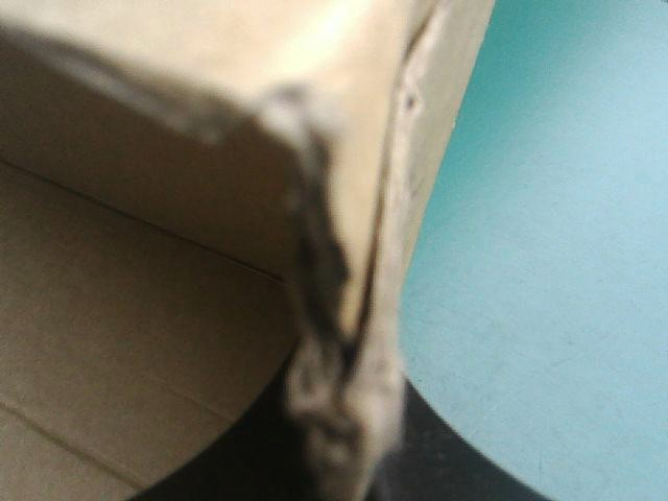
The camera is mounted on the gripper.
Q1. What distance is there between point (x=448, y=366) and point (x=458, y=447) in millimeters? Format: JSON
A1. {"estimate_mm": 150}

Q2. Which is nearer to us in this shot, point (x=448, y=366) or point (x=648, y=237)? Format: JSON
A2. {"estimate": "point (x=448, y=366)"}

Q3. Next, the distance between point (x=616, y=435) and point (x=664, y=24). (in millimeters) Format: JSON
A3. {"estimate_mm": 278}

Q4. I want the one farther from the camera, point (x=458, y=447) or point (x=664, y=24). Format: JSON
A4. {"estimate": "point (x=664, y=24)"}

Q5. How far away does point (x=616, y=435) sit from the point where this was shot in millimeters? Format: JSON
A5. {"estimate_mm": 207}

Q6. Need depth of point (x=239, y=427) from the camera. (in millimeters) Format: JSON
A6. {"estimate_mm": 77}

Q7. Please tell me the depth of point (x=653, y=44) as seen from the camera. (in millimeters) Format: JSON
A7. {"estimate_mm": 332}

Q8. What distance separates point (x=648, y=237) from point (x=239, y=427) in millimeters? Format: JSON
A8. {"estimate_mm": 247}

